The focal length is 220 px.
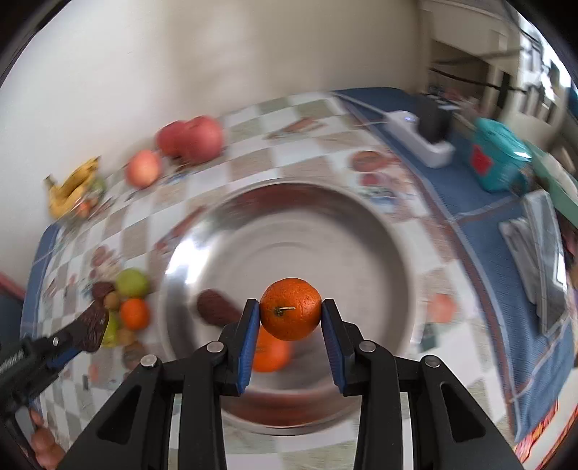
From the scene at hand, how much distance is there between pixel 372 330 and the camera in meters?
0.169

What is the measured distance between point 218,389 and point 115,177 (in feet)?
1.903

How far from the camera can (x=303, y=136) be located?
31.5cm

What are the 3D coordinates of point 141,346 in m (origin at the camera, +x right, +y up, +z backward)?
(-0.168, -0.113, -0.196)

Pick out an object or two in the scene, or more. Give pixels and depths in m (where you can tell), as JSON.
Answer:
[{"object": "teal box", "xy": [502, 159]}, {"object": "orange", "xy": [271, 353], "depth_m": 0.150}, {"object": "bowl", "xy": [325, 224], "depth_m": 0.225}]

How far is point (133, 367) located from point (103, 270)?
0.173 m

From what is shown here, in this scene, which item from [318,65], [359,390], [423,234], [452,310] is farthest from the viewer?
[318,65]

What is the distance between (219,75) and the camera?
332 millimetres

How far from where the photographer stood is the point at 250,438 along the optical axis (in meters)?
0.140

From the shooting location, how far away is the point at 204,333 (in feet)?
0.631

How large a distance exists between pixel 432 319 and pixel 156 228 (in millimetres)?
345

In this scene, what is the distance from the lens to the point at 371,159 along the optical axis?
25.4cm

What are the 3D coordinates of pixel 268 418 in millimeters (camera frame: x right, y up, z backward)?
(-14, -126, -129)

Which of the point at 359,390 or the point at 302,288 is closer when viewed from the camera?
the point at 359,390

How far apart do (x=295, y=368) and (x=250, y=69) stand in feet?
1.643

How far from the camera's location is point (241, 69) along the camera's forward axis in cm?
33.3

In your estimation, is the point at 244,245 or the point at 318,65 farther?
the point at 318,65

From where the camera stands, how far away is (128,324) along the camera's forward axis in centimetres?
18.7
